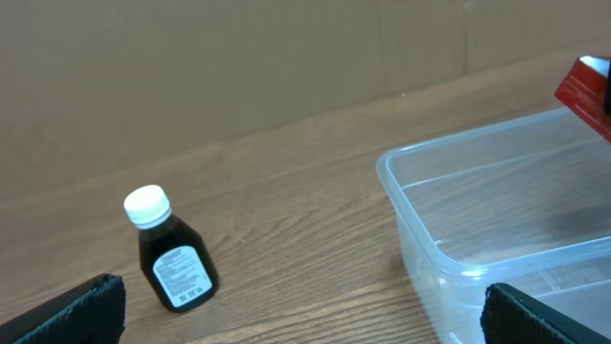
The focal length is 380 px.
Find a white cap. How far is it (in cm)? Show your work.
Position in the image: (146, 202)
Opposite edges: (128, 216), (166, 197)
Size in the image = sqrt((166 - 128)**2 + (216 - 197)**2) = 42 px
True size ~ 3.0 cm
Distance from the camera = focal length * true size / size in the image = 380 * 3.0 / 42 = 27.1 cm
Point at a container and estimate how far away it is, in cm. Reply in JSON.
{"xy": [515, 215], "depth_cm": 33.2}
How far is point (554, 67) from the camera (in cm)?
57.3
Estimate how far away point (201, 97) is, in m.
0.574
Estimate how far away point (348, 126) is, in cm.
55.9
